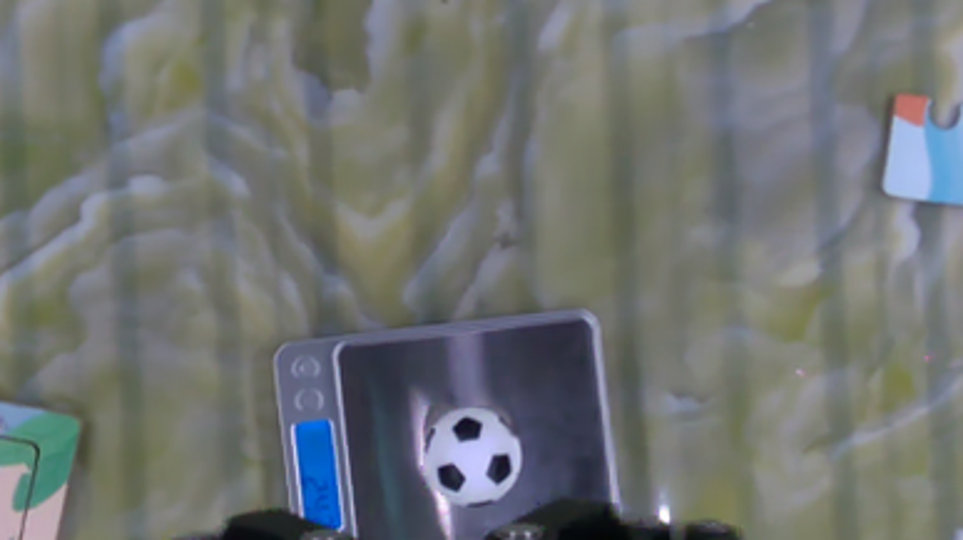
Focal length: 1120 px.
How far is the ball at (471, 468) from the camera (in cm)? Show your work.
Physical span ≈ 3.6 cm
Edge pixels: (471, 409), (471, 506)
Span in the image = 506 − 409 = 97 px
Distance = focal length × physical span ÷ span in the image = 1120 × 3.6 ÷ 97 = 41.6 cm
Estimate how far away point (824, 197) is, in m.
0.44
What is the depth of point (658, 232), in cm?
44.3
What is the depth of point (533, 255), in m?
0.44
